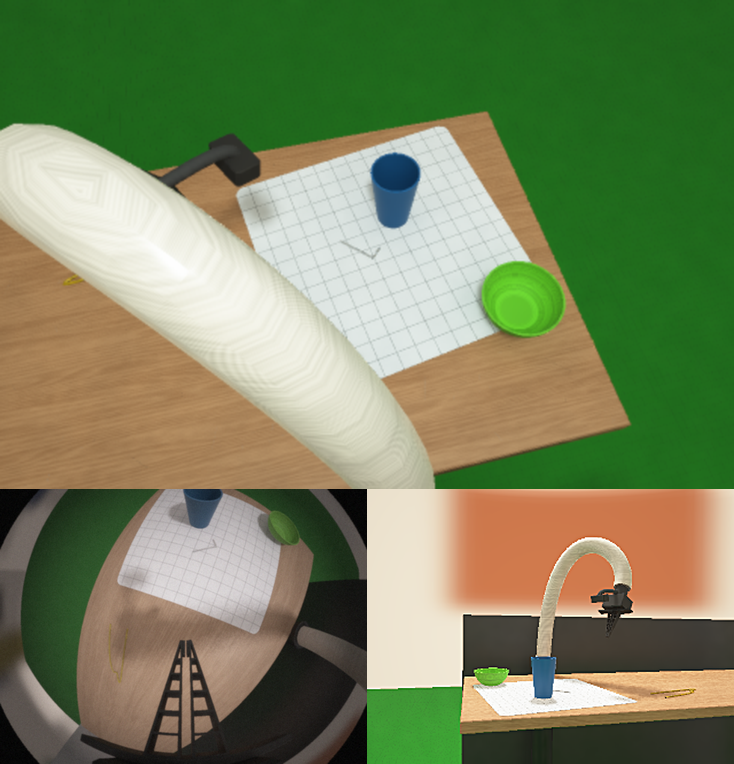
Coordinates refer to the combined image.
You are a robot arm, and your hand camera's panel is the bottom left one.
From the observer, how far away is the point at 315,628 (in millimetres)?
285

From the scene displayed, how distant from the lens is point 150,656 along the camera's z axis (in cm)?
30.4

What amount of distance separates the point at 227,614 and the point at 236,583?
76 mm

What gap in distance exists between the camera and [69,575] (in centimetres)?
108.5

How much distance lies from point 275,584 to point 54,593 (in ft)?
8.236

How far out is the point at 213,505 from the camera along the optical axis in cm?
14.4

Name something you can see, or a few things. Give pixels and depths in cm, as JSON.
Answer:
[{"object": "cup", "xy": [202, 508], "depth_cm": 15.0}, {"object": "bowl", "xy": [282, 530], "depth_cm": 20.9}, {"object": "hex key", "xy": [207, 548], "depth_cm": 24.4}]

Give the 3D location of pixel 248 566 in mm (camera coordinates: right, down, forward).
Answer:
(160, -149, 250)

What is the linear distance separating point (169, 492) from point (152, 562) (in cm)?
25.7

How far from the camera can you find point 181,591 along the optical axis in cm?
26.9

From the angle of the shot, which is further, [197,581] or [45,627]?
[45,627]

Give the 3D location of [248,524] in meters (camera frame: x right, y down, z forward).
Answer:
(0.180, -0.282, 0.224)

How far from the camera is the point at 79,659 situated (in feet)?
1.065

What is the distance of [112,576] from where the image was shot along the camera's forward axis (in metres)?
0.269

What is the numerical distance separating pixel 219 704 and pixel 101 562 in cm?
160.6

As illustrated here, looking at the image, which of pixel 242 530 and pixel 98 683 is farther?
pixel 98 683

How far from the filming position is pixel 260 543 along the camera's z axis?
234mm

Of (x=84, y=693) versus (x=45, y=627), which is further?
(x=45, y=627)
